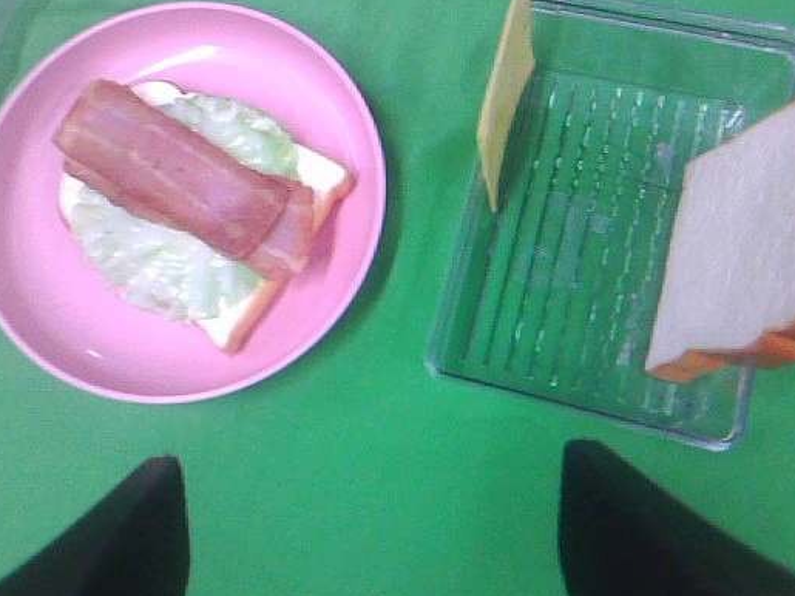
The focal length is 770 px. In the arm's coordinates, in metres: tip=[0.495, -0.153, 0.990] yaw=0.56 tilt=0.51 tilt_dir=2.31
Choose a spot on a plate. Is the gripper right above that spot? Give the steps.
Plate: pixel (54, 306)
Going straight down, the gripper lands at: (400, 435)
Gap right in the image ≈ -0.174 m
Gap up in the image ≈ 0.064 m
Image right, in the arm's axes = (cos(yaw), sin(yaw)) = (cos(0.56), sin(0.56)) = (0.847, 0.531)
Image up, in the arm's axes = (-sin(yaw), cos(yaw)) = (-0.531, 0.847)
Move = gap right × image right + gap up × image up = -0.174 × (0.847, 0.531) + 0.064 × (-0.531, 0.847) = (-0.181, -0.038) m
Goal = tip + move = (0.495, -0.153) + (-0.181, -0.038) = (0.314, -0.191) m
Length of the move = √((-0.181)² + (-0.038)²) = 0.185 m
Lined up (within 0.02 m)? 0.185 ≥ 0.02, so no
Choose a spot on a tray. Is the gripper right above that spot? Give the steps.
Tray: pixel (641, 87)
Going straight down, the gripper lands at: (400, 435)
Gap right in the image ≈ 0.126 m
Gap up in the image ≈ 0.179 m
Image right, in the arm's axes = (cos(yaw), sin(yaw)) = (cos(0.56), sin(0.56)) = (0.847, 0.531)
Image up, in the arm's axes = (-sin(yaw), cos(yaw)) = (-0.531, 0.847)
Move = gap right × image right + gap up × image up = 0.126 × (0.847, 0.531) + 0.179 × (-0.531, 0.847) = (0.012, 0.219) m
Goal = tip + move = (0.495, -0.153) + (0.012, 0.219) = (0.507, 0.066) m
Length of the move = √(0.012² + 0.219²) = 0.219 m
Lined up (within 0.02 m)? 0.219 ≥ 0.02, so no
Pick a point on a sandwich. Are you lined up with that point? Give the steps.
Sandwich: pixel (195, 203)
Going straight down, the gripper lands at: (400, 435)
Gap right in the image ≈ -0.099 m
Gap up in the image ≈ 0.113 m
Image right, in the arm's axes = (cos(yaw), sin(yaw)) = (cos(0.56), sin(0.56)) = (0.847, 0.531)
Image up, in the arm's axes = (-sin(yaw), cos(yaw)) = (-0.531, 0.847)
Move = gap right × image right + gap up × image up = -0.099 × (0.847, 0.531) + 0.113 × (-0.531, 0.847) = (-0.144, 0.043) m
Goal = tip + move = (0.495, -0.153) + (-0.144, 0.043) = (0.351, -0.110) m
Length of the move = √((-0.144)² + 0.043²) = 0.150 m
Lined up (within 0.02 m)? 0.150 ≥ 0.02, so no
